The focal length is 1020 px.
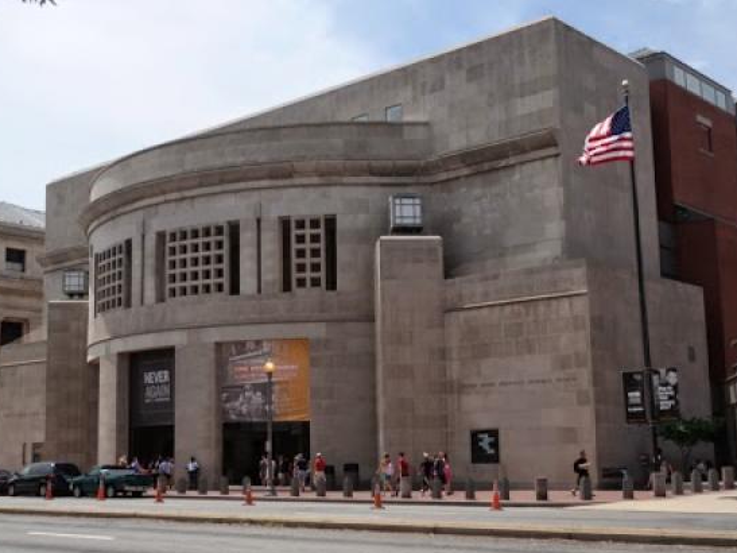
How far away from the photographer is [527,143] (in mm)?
43725

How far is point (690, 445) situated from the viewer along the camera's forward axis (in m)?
38.4

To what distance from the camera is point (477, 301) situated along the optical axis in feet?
136

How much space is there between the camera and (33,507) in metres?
29.4

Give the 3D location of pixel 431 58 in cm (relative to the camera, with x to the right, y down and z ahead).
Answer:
(293, -1015, 4823)

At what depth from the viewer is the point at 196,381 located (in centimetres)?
4634

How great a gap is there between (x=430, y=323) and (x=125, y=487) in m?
14.0

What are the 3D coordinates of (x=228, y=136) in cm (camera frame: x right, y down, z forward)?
(-659, -656, 4795)

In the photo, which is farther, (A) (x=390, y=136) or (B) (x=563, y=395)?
(A) (x=390, y=136)

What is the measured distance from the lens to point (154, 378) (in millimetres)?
48968

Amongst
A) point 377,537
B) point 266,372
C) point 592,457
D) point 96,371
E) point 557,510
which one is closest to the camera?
point 377,537

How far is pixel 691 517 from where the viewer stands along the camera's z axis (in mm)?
23588

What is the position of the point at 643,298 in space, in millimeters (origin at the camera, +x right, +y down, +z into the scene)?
(9165, 748, 34884)

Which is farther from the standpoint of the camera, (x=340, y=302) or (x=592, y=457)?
(x=340, y=302)

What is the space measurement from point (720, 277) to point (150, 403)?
2781 centimetres

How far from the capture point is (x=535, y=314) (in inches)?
1565

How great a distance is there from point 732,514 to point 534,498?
10.8 metres

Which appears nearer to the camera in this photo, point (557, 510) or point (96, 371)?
point (557, 510)

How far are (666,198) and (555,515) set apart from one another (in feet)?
95.9

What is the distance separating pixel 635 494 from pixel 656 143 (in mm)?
22418

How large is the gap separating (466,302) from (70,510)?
779 inches

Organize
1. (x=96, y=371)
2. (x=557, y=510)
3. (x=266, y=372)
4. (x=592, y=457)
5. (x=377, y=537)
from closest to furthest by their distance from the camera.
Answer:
(x=377, y=537), (x=557, y=510), (x=592, y=457), (x=266, y=372), (x=96, y=371)

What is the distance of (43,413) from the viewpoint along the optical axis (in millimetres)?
58008
